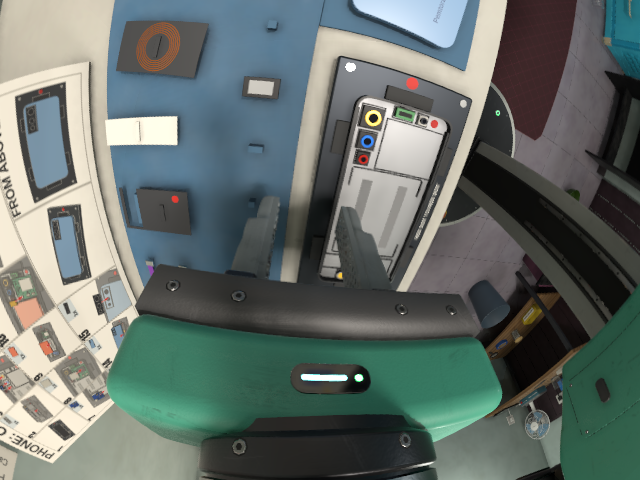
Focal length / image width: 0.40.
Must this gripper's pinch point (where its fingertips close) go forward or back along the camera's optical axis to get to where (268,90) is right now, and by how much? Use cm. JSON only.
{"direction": "back", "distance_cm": 2.1}

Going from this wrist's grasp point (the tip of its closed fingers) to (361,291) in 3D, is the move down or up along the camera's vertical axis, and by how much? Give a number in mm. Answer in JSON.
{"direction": "down", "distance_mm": 33}

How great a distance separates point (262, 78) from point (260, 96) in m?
0.012

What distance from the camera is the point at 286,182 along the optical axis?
195 millimetres

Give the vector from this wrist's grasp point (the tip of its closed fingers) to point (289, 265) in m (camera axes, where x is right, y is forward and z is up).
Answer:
(-0.022, 0.084, -0.041)

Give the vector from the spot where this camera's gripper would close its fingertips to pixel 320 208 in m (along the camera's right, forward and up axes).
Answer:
(0.008, 0.038, 0.009)

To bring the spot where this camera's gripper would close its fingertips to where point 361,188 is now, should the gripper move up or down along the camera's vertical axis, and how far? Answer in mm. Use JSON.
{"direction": "up", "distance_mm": 23}

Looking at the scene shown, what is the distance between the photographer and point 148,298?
0.061 meters

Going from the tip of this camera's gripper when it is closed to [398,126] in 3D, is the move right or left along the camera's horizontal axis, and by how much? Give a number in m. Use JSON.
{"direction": "right", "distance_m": 0.063}

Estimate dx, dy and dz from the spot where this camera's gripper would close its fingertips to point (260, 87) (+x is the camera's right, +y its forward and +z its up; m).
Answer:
(-0.031, -0.022, 0.082)

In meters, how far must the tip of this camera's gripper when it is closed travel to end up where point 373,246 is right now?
0.054

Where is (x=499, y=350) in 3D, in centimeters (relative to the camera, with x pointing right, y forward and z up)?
(158.2, 172.6, -97.4)

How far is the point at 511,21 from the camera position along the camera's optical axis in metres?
0.595

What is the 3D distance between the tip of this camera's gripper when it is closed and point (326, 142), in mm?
54

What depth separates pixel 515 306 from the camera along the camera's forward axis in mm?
1756

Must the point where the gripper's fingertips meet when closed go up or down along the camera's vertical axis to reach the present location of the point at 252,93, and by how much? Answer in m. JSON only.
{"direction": "up", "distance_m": 0.078}

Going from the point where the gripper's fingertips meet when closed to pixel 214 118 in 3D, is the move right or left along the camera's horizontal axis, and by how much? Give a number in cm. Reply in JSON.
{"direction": "left", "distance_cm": 6.9}

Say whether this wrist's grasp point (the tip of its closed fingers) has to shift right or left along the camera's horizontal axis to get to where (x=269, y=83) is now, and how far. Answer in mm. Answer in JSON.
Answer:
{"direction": "left", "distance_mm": 25}

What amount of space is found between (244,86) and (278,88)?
0.074ft
